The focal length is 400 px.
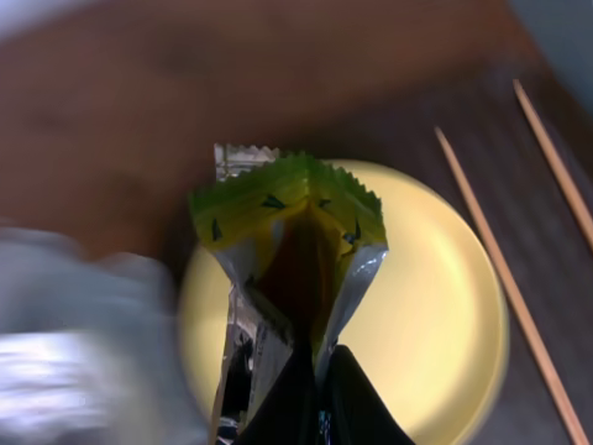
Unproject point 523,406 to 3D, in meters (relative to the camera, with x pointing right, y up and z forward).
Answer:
(0.134, -0.108, 0.228)

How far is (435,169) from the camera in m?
0.27

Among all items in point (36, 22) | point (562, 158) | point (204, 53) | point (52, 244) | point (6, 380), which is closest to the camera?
point (6, 380)

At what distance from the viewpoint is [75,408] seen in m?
0.24

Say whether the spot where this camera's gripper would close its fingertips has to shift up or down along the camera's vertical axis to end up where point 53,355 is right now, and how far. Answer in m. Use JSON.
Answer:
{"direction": "down", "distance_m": 0.044}

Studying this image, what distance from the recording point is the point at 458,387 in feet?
0.76

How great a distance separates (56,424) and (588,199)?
35.7 cm

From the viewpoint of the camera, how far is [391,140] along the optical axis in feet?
0.91

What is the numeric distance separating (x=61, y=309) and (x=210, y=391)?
114 millimetres

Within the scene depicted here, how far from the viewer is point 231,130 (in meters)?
0.30

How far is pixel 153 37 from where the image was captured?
32.5cm

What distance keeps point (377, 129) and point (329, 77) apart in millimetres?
57

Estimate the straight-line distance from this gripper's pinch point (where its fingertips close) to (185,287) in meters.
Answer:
0.17

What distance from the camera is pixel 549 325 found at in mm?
236

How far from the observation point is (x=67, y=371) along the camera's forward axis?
24.1 centimetres

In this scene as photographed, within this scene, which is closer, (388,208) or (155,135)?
(388,208)

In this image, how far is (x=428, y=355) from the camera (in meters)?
0.24

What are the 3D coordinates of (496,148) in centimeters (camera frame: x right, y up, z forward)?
(13.7, 5.1, 26.8)

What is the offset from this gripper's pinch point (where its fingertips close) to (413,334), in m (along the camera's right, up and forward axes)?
(0.068, -0.035, 0.148)

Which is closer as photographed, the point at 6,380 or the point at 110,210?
the point at 6,380

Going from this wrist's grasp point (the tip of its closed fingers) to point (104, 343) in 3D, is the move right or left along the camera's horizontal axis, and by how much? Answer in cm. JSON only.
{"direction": "left", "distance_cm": 12.0}

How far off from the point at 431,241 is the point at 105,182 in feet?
0.76

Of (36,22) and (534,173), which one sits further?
(36,22)

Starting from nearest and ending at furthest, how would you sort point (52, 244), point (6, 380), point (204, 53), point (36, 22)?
1. point (6, 380)
2. point (52, 244)
3. point (204, 53)
4. point (36, 22)

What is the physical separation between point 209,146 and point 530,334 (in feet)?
0.81

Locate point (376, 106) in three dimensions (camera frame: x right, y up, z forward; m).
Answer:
(0.057, 0.082, 0.283)

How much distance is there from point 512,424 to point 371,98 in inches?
8.99
